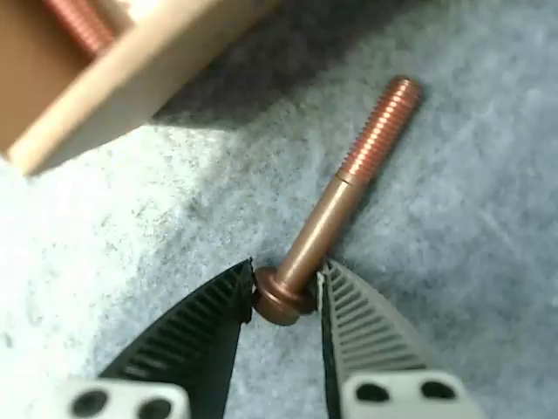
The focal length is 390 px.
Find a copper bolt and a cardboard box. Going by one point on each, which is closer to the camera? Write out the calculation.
Copper bolt: pixel (282, 296), depth ≈ 11.5 cm
Cardboard box: pixel (66, 104), depth ≈ 6.2 cm
Depths: 6.2 < 11.5
Closer to the camera: cardboard box
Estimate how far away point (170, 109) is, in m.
0.112
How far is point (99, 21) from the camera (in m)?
0.091
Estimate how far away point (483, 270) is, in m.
0.123
